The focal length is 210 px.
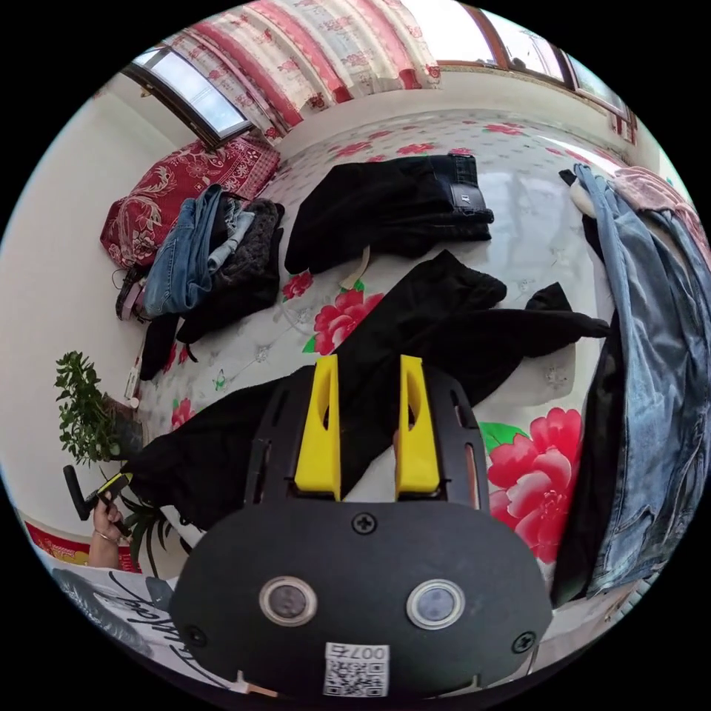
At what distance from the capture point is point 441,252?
12.37 inches

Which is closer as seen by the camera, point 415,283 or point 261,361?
point 415,283

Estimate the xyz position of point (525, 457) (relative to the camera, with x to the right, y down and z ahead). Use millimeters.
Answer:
(203, 113, 185)

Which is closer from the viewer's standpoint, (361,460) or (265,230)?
(361,460)

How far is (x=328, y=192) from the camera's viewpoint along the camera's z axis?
328 millimetres

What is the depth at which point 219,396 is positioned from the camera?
0.425 metres

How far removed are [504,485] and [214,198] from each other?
796 mm

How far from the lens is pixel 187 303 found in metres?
0.369

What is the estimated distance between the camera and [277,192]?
0.793 meters

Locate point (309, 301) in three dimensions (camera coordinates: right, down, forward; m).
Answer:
(-0.094, -0.126, 0.406)

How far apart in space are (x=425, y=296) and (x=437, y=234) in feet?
0.421

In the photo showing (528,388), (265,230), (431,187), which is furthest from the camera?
(265,230)

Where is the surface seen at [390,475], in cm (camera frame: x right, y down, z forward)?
(4.4, 14.5, 24.3)

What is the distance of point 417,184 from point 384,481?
1.554 ft

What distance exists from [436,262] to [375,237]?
0.378ft

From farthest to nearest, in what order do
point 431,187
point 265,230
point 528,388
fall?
point 265,230 > point 431,187 > point 528,388

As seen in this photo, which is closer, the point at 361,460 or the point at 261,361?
the point at 361,460

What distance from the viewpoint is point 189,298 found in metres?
0.366

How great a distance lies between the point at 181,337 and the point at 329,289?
46.5 cm

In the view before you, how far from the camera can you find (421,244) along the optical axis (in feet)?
1.033

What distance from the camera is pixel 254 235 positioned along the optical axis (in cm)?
47.5

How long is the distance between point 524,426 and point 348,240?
400 mm

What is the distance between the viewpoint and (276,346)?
0.399 m
